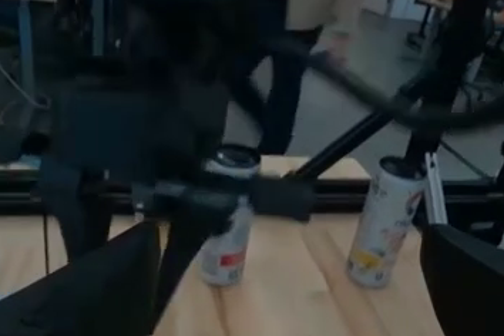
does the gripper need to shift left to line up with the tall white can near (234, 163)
yes
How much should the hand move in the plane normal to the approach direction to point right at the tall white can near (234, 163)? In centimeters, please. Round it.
4 centimeters left, 10 centimeters down
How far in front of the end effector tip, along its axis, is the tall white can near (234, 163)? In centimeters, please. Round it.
approximately 34 centimeters
